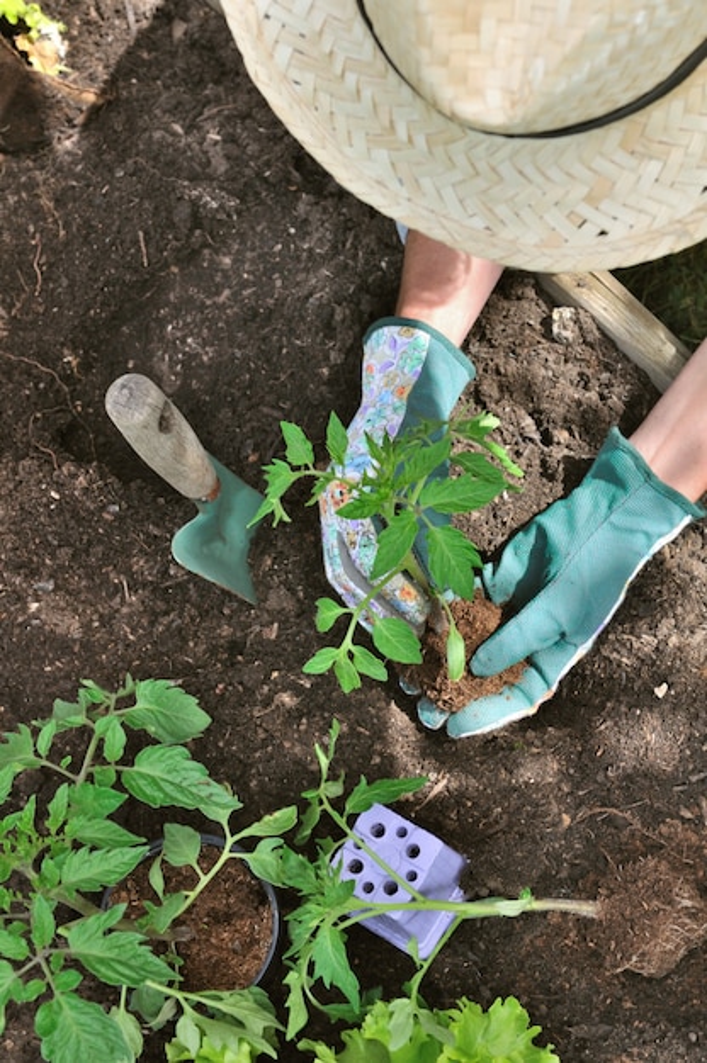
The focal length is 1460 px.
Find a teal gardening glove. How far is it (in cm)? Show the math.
Location: (388, 410)
Edges: (364, 624), (415, 321)
Apparent size = sqrt((415 - 364)**2 + (624 - 321)**2) = 307 px
Physical size ~ 24.9 cm
Distance = focal length * physical size / apparent size = 1460 * 24.9 / 307 = 118.4 cm
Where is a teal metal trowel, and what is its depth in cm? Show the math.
Location: (192, 481)
Edges: (126, 374), (255, 603)
Apparent size = sqrt((255 - 126)**2 + (603 - 374)**2) = 263 px
Physical size ~ 19.8 cm
Distance = focal length * physical size / apparent size = 1460 * 19.8 / 263 = 109.9 cm
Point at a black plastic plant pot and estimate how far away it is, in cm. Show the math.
Location: (254, 877)
Edges: (150, 844), (281, 934)
Apparent size = sqrt((281 - 150)**2 + (934 - 844)**2) = 159 px
Physical size ~ 12.2 cm
Distance = focal length * physical size / apparent size = 1460 * 12.2 / 159 = 112.0 cm
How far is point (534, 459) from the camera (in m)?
1.22
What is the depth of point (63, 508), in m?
1.24
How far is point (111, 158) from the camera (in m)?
1.27
